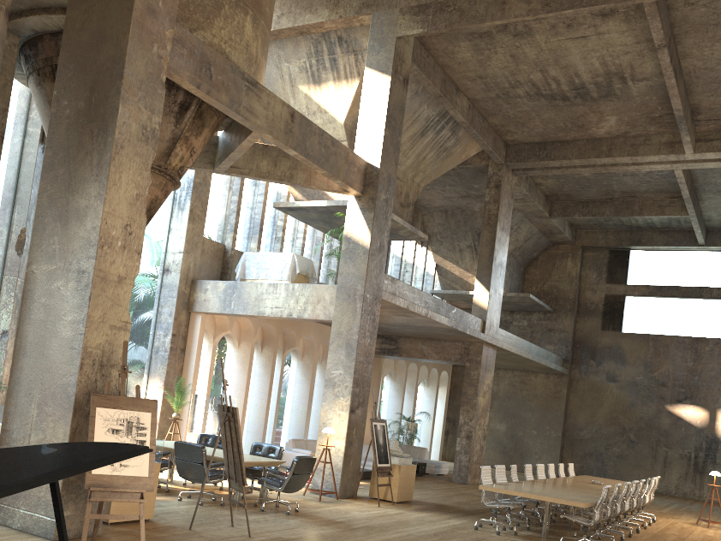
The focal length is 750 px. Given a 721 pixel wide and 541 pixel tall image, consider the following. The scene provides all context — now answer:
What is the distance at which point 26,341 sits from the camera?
7983 mm

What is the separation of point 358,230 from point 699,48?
745 cm

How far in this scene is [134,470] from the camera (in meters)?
7.33

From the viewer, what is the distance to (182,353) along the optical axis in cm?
1638

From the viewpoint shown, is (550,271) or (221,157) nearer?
(221,157)

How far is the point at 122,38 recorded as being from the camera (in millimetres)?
8185

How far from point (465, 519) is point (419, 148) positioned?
9851mm

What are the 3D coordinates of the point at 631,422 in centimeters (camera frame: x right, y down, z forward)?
(975, 548, 2708)

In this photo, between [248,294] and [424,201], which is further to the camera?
[424,201]

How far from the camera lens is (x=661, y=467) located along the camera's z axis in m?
26.3

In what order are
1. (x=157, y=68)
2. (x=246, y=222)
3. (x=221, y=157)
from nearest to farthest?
(x=157, y=68), (x=221, y=157), (x=246, y=222)

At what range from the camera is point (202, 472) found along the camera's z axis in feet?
34.8

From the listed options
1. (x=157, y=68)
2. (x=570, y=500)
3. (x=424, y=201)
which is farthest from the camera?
(x=424, y=201)

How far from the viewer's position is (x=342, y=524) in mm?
10642

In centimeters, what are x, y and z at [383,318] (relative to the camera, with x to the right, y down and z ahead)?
(54, 116, 1791)

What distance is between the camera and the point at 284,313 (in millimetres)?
15272

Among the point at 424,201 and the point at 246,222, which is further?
the point at 246,222

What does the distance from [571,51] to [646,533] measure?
9.66 meters

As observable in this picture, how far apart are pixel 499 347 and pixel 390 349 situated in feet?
10.1

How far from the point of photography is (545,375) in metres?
28.6

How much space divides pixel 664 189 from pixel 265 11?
619 inches

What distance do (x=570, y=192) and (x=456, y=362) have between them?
298 inches

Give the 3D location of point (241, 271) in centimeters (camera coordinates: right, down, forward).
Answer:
(-266, 3, 1674)
